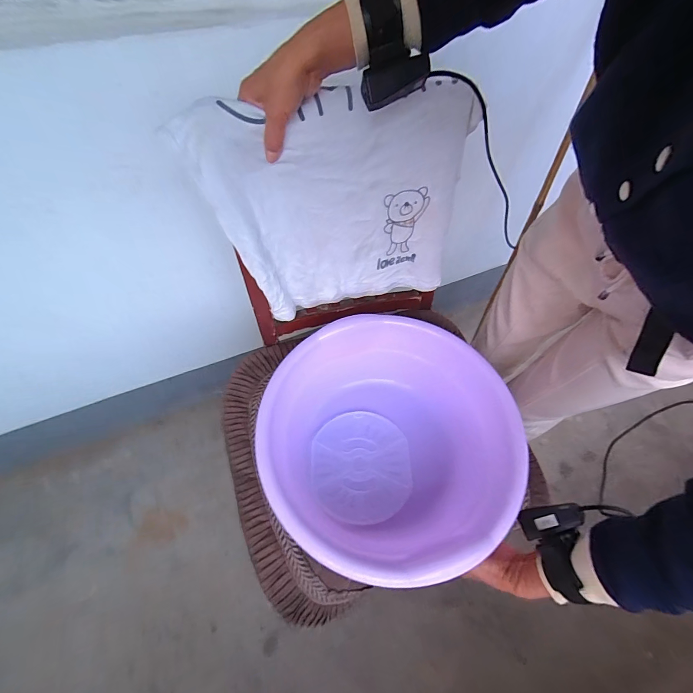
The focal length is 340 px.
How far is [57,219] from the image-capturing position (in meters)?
0.50

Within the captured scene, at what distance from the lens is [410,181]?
48.5 centimetres

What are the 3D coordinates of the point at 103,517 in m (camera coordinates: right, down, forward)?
(-0.658, 0.465, 0.921)

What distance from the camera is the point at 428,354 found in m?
0.55

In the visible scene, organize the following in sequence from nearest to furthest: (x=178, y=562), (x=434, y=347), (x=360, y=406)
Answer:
1. (x=434, y=347)
2. (x=360, y=406)
3. (x=178, y=562)

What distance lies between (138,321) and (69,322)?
11.5cm

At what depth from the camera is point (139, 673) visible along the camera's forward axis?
790 mm

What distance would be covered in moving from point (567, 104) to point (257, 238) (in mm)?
737

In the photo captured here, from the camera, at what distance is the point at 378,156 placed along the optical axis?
1.460 feet

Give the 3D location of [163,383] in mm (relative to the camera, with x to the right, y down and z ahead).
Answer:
(-493, 99, 912)

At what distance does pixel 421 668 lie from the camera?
78.2cm

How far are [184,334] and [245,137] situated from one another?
550mm

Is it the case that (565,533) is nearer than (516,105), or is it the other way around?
(565,533)

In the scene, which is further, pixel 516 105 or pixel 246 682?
pixel 246 682

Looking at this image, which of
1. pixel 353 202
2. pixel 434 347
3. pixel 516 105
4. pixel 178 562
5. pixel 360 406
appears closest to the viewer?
pixel 353 202

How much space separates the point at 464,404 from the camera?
0.54 metres

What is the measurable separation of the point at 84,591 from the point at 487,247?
1.44 m

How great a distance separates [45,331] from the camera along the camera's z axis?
644mm

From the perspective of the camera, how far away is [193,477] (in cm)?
98.0

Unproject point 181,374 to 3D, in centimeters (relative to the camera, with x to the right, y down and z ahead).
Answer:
(-44.9, 7.7, 92.2)

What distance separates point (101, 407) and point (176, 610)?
1.783 ft

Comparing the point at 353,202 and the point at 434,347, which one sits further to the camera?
the point at 434,347

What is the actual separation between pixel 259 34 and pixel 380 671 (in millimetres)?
1209
